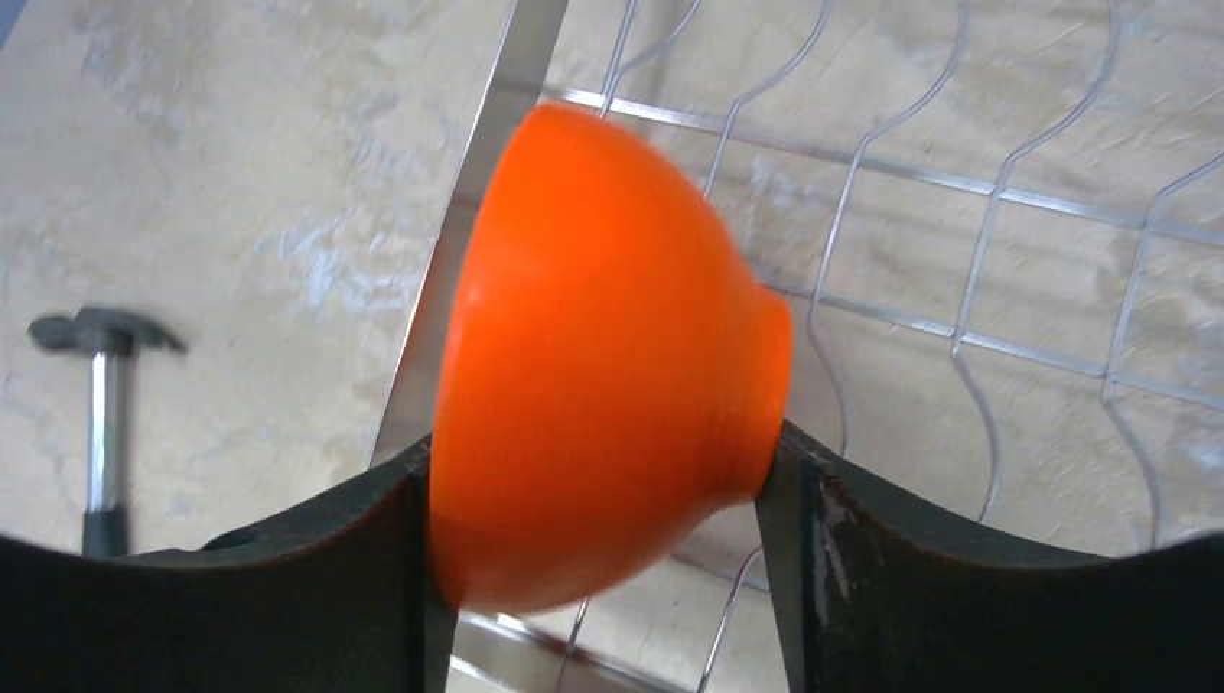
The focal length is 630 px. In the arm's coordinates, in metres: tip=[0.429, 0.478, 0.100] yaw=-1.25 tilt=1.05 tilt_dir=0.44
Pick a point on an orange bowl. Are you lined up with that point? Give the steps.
Orange bowl: at (618, 357)
Where the gripper would land if it went straight down: (617, 420)
Gap right in the picture ≈ 0.012 m
Gap up in the picture ≈ 0.009 m
Picture right, in the arm's axes = (cos(yaw), sin(yaw)) = (cos(-1.25), sin(-1.25)) = (0.315, -0.949)
Picture up, in the arm's axes = (-sin(yaw), cos(yaw)) = (0.949, 0.315)
Move = gap right × picture right + gap up × picture up = 0.012 × (0.315, -0.949) + 0.009 × (0.949, 0.315) = (0.012, -0.009) m
Target = tip + move = (0.429, 0.478) + (0.012, -0.009) = (0.441, 0.469) m
Distance to move = √(0.012² + (-0.009)²) = 0.015 m
Lined up (within 0.02 m)? 0.015 < 0.02, so yes
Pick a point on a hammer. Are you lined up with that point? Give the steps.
Hammer: at (104, 335)
Where the gripper would land if it went straight down: (617, 420)
Gap right in the picture ≈ -0.237 m
Gap up in the picture ≈ 0.041 m
Picture right, in the arm's axes = (cos(yaw), sin(yaw)) = (cos(-1.25), sin(-1.25)) = (0.315, -0.949)
Picture up, in the arm's axes = (-sin(yaw), cos(yaw)) = (0.949, 0.315)
Move = gap right × picture right + gap up × picture up = -0.237 × (0.315, -0.949) + 0.041 × (0.949, 0.315) = (-0.036, 0.238) m
Target = tip + move = (0.429, 0.478) + (-0.036, 0.238) = (0.393, 0.716) m
Distance to move = √((-0.036)² + 0.238²) = 0.241 m
Lined up (within 0.02 m)? 0.241 ≥ 0.02, so no
